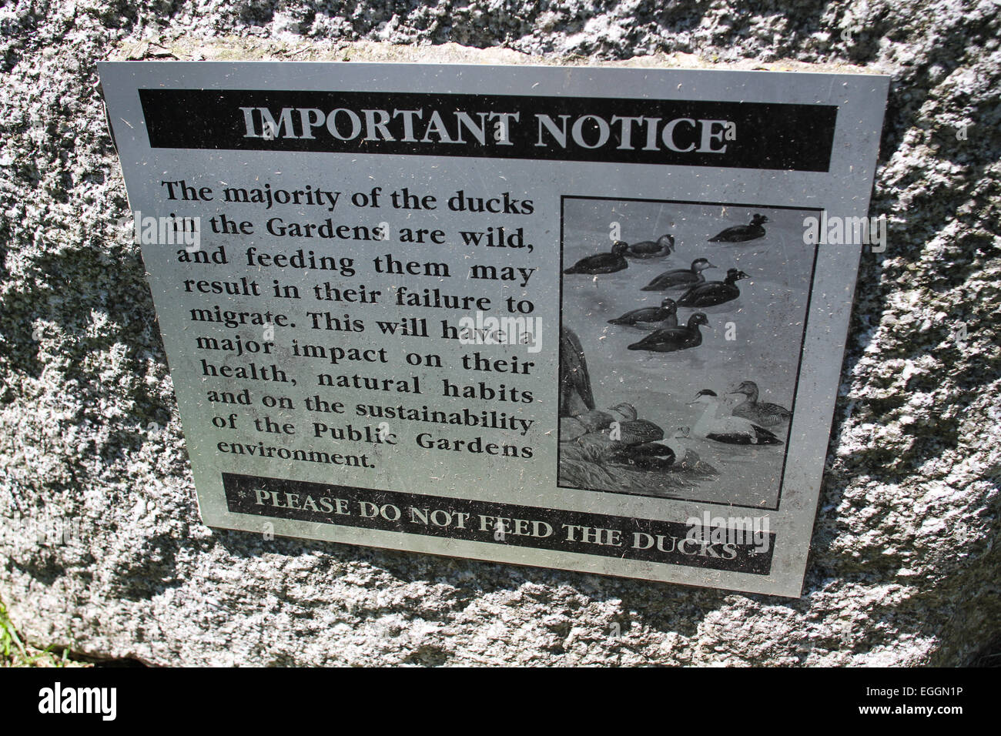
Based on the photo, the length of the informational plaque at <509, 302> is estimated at 400 mm.
